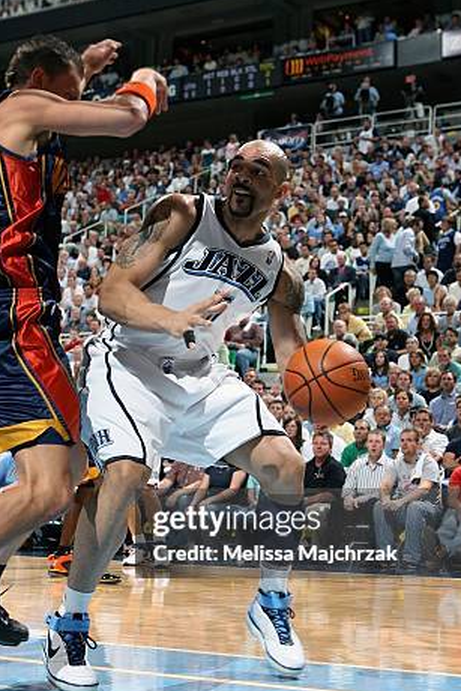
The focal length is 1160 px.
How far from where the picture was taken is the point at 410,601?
739 cm

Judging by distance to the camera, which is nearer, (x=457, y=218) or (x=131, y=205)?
(x=457, y=218)

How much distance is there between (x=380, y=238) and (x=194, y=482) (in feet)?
17.4

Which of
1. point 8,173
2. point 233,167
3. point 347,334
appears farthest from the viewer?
point 347,334

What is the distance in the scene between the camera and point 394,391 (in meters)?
11.0

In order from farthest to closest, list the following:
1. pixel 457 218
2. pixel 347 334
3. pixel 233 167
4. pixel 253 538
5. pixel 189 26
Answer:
1. pixel 189 26
2. pixel 457 218
3. pixel 347 334
4. pixel 253 538
5. pixel 233 167

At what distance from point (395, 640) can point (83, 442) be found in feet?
6.76

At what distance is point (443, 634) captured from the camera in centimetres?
570

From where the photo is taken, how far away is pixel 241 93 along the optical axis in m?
27.6

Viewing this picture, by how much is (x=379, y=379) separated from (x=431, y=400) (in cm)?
84

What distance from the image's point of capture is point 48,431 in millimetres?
3545

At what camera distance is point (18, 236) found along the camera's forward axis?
3.72m

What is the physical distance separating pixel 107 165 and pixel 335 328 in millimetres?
16540

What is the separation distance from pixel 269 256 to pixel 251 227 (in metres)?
0.15

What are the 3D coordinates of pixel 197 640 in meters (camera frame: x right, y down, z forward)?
(-0.15, 1.36, 5.29)

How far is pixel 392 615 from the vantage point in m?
6.59

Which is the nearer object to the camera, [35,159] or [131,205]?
[35,159]

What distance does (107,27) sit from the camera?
31.0 metres

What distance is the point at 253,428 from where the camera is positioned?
4.37 metres

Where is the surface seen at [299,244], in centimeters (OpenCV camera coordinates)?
(95, -140, 1607)

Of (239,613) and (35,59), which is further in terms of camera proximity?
(239,613)

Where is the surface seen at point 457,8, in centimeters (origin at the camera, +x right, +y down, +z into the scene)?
(528, -784, 2729)

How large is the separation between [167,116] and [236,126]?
1979 mm
